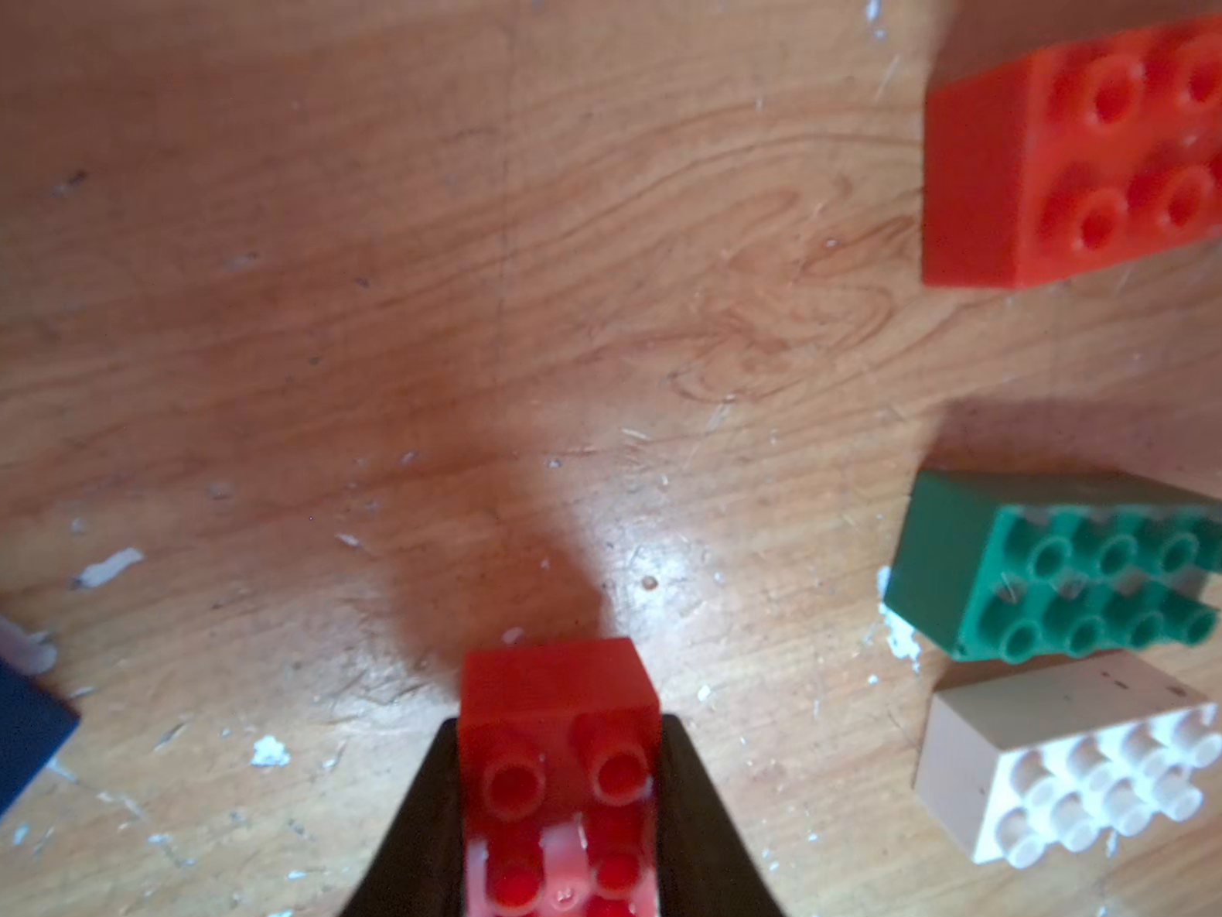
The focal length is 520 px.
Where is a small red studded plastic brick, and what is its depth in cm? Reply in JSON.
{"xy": [559, 707], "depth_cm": 8.1}
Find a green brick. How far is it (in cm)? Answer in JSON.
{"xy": [1039, 562], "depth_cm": 9.9}
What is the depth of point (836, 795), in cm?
13.6
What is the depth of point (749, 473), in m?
0.103
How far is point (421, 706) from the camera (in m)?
0.103
